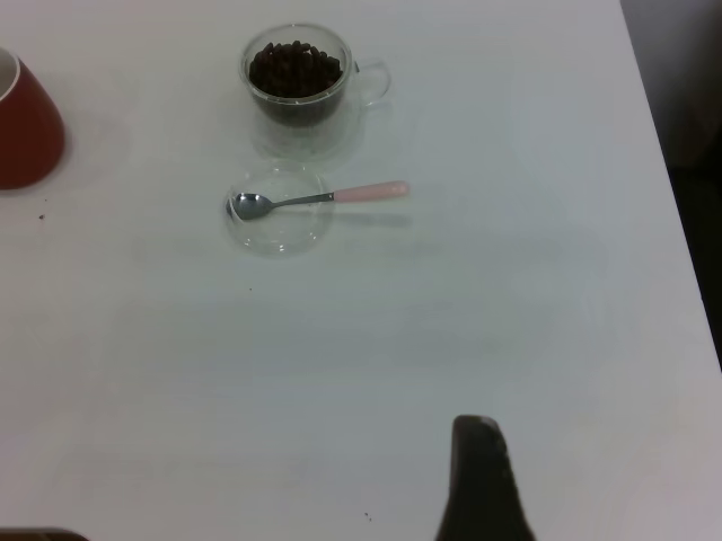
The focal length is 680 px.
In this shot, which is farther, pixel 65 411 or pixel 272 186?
pixel 272 186

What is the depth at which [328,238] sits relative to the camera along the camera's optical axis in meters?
0.540

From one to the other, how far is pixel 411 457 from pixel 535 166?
0.266 m

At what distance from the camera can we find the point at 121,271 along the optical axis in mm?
527

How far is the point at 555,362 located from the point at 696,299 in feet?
0.395

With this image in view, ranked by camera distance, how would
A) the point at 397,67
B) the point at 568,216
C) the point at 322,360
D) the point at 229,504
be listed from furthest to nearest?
the point at 397,67 > the point at 568,216 > the point at 322,360 > the point at 229,504

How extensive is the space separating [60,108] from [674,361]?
1.766 ft

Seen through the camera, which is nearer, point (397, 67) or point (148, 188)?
point (148, 188)

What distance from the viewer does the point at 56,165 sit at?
576mm

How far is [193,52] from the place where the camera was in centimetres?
63.9

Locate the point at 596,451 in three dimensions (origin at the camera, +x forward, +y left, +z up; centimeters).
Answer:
(45.8, -15.9, -11.6)

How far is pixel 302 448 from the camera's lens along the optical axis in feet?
1.509

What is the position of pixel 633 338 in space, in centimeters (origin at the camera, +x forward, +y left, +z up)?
(49.6, -20.0, -4.4)

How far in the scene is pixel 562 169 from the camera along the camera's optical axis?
1.868ft

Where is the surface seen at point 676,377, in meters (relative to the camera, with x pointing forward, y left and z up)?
(0.482, -0.224, -0.070)

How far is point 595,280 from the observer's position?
0.520 metres

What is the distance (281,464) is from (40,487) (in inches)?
6.16

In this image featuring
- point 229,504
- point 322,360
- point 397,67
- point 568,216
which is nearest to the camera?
point 229,504

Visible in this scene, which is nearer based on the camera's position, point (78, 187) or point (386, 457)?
point (386, 457)

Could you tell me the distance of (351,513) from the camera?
440 mm

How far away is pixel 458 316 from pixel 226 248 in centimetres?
18.7

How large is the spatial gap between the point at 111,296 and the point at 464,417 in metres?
0.274

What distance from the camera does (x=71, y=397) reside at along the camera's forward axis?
18.87 inches
